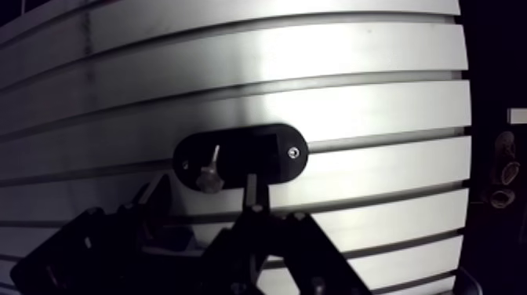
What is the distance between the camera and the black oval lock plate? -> It's about 220 mm away.
